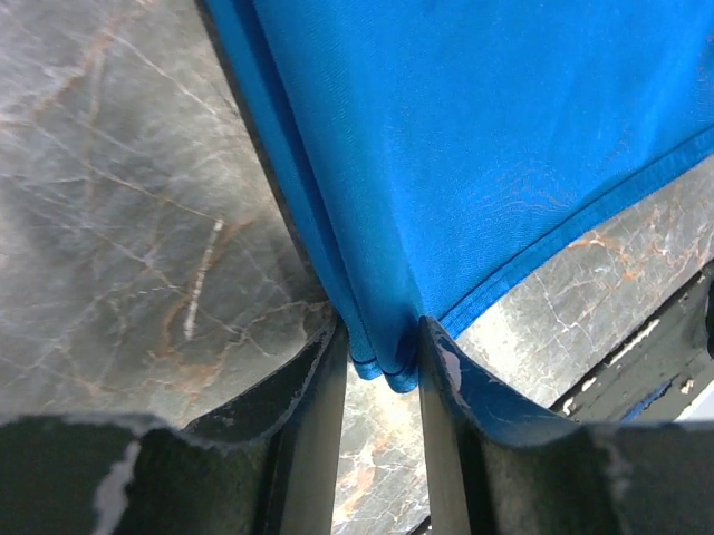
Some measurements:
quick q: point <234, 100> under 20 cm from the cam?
Yes

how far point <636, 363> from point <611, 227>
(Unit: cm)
Best guess: 10.6 cm.

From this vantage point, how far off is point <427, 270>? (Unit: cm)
Close to 15.9 cm.

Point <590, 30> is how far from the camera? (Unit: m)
Estimated at 0.161 m.

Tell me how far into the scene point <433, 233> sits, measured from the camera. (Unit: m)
It's about 0.155 m away.

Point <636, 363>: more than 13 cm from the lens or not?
Yes

